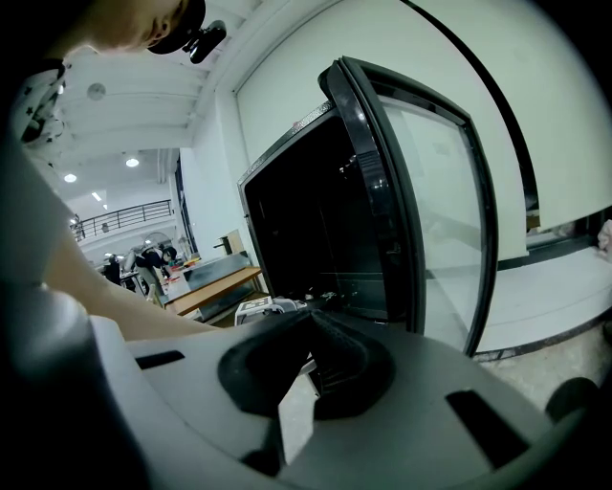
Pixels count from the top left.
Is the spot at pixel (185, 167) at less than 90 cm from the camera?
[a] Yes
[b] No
[b] No
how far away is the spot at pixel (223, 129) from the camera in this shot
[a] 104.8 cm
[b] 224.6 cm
[a] 104.8 cm
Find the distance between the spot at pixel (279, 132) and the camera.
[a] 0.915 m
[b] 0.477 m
[a] 0.915 m
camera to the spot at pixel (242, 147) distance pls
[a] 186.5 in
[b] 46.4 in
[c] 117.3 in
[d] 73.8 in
[b] 46.4 in
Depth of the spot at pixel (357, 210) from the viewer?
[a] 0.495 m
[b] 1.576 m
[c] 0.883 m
[a] 0.495 m
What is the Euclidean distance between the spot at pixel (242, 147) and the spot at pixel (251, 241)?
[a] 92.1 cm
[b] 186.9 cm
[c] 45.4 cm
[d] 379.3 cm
[a] 92.1 cm
